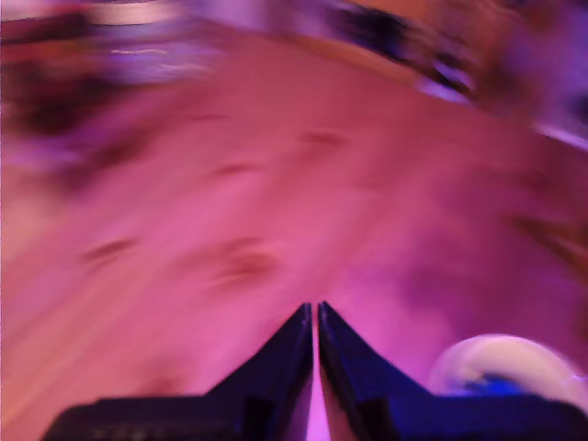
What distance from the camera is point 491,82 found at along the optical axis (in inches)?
24.18

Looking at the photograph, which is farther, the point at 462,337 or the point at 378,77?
the point at 378,77

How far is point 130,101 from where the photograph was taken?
591 millimetres

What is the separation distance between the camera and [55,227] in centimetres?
44.2

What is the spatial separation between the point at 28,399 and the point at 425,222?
39.4 centimetres

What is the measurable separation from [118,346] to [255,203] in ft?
0.650

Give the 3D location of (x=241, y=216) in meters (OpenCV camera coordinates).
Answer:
(-0.061, -0.008, 0.451)

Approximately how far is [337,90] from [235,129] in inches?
6.66

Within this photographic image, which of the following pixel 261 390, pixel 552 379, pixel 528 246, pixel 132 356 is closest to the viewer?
pixel 261 390

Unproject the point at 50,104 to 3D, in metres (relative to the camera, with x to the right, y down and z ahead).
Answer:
(-0.345, -0.169, 0.586)

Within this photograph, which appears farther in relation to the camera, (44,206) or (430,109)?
(430,109)

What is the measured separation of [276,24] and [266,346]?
75.1cm

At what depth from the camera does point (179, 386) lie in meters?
0.334

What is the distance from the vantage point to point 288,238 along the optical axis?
1.412 ft

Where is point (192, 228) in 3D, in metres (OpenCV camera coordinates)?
(-0.111, 0.004, 0.440)

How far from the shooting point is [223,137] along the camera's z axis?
54.1cm

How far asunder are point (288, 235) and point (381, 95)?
11.66 inches

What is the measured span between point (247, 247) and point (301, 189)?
10.1 centimetres

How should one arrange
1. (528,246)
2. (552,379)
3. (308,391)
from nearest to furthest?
(308,391) → (552,379) → (528,246)

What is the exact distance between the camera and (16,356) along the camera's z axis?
1.153 ft

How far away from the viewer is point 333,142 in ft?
1.752

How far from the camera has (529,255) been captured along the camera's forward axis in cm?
41.1

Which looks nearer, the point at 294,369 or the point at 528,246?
the point at 294,369
